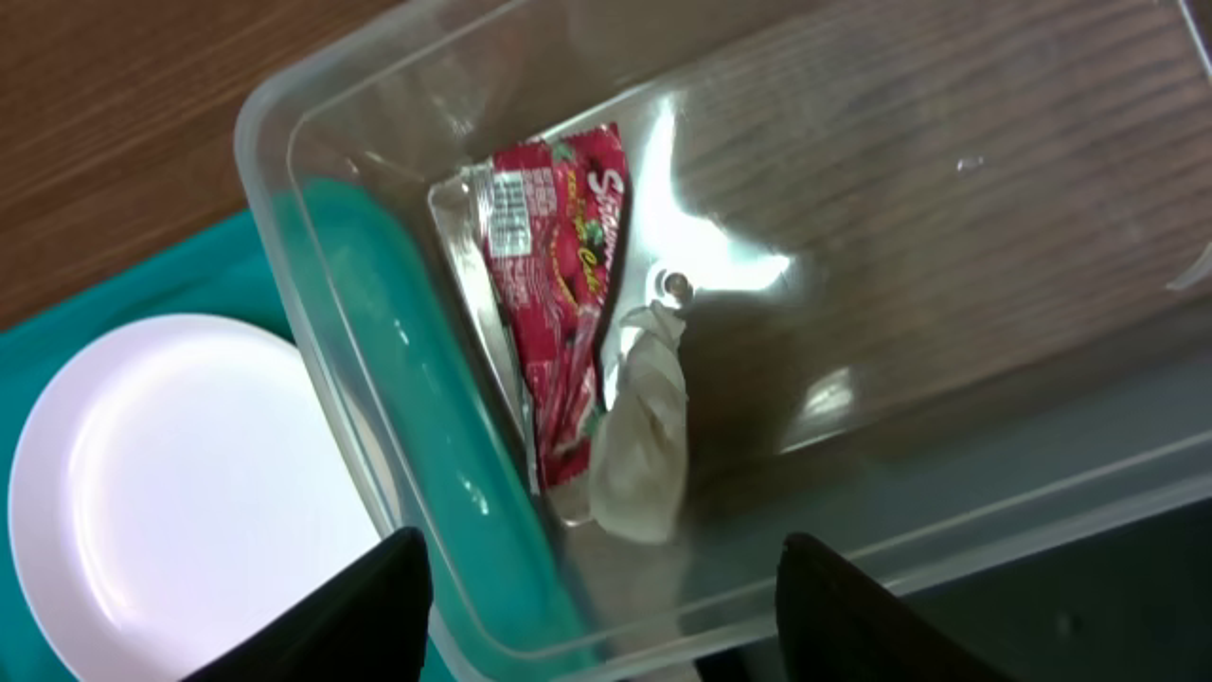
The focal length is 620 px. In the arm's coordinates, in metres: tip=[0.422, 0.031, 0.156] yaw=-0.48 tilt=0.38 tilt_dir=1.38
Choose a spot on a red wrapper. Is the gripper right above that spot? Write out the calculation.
Red wrapper: at (553, 220)
Going straight down, the gripper lands at: (642, 408)
Error right in the image ≈ -0.036 m
Error up in the image ≈ 0.071 m
Image right, in the arm's axes = (cos(yaw), sin(yaw)) = (cos(-0.48), sin(-0.48)) = (0.887, -0.462)
Image up, in the arm's axes = (-sin(yaw), cos(yaw)) = (0.462, 0.887)
Move = error right * image right + error up * image up = -0.036 * (0.887, -0.462) + 0.071 * (0.462, 0.887) = (0.001, 0.080) m
New position = tip + move = (0.422, 0.031) + (0.001, 0.080) = (0.423, 0.111) m
Length of the move = sqrt(0.001^2 + 0.080^2) = 0.080 m
Lined up (within 0.02 m)? 0.080 >= 0.02, so no
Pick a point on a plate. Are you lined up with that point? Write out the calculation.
Plate: at (186, 512)
Going straight down, the gripper lands at: (642, 408)
Error right in the image ≈ -0.206 m
Error up in the image ≈ -0.057 m
Image right, in the arm's axes = (cos(yaw), sin(yaw)) = (cos(-0.48), sin(-0.48)) = (0.887, -0.462)
Image up, in the arm's axes = (-sin(yaw), cos(yaw)) = (0.462, 0.887)
Move = error right * image right + error up * image up = -0.206 * (0.887, -0.462) + (-0.057) * (0.462, 0.887) = (-0.209, 0.045) m
New position = tip + move = (0.422, 0.031) + (-0.209, 0.045) = (0.213, 0.076) m
Length of the move = sqrt((-0.209)^2 + 0.045^2) = 0.214 m
Lined up (within 0.02 m)? 0.214 >= 0.02, so no
